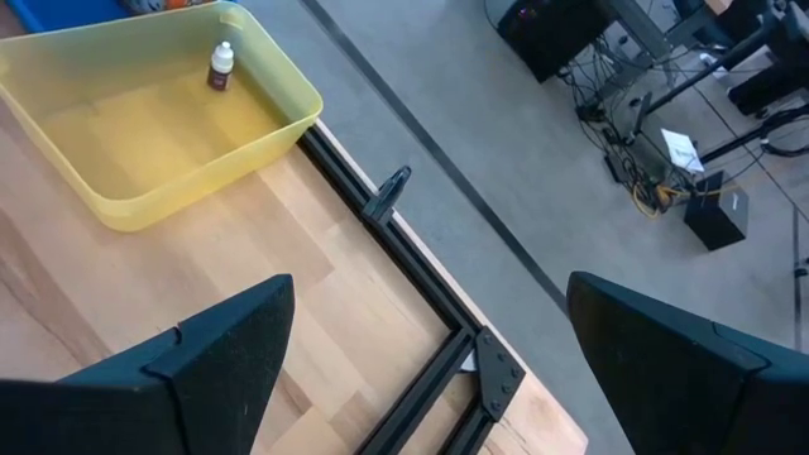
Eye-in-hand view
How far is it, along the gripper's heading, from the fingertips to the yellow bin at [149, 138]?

approximately 9.2 inches

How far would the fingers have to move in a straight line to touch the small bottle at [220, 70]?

approximately 13.1 inches

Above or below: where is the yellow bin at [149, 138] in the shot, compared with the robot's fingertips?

above

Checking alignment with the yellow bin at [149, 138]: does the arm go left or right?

left

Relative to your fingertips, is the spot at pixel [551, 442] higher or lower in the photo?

lower

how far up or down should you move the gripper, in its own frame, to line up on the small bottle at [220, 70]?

up by 2.2 inches

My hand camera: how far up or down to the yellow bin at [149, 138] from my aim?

up by 0.2 inches

